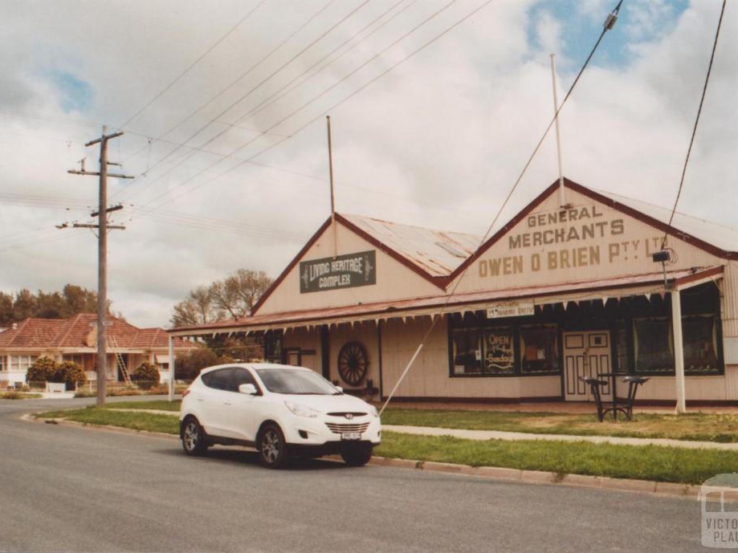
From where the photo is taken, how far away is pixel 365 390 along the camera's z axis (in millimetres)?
28109

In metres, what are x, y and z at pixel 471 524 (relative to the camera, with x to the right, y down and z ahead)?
(1.02, 2.46, 8.06)

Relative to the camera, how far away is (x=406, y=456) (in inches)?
530

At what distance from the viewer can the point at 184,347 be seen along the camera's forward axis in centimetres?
6428

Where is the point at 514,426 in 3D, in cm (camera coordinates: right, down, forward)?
(308, 318, 1727)

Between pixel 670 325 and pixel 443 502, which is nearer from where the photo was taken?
pixel 443 502

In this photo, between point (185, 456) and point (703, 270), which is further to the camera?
point (703, 270)

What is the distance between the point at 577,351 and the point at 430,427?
694 centimetres

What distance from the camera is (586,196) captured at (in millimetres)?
23071

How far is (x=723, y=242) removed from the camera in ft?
71.8

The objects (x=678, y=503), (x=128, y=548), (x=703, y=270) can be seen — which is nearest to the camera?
(x=128, y=548)

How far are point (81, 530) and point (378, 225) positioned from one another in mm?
24979

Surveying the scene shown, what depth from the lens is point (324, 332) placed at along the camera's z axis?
100ft

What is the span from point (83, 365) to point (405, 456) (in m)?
53.6

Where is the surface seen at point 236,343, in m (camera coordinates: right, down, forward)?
(-11.71, 5.96, 71.86)

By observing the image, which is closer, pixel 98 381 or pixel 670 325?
pixel 670 325

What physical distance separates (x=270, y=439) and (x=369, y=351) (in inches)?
621

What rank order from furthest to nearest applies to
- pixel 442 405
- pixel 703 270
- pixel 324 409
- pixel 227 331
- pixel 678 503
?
pixel 227 331
pixel 442 405
pixel 703 270
pixel 324 409
pixel 678 503

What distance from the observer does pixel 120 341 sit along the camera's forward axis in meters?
61.9

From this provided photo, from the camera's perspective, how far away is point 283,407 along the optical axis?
12.8 meters

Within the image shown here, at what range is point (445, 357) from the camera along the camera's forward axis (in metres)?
26.1

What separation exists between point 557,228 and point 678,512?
1579 cm

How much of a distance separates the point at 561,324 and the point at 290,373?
11397 mm
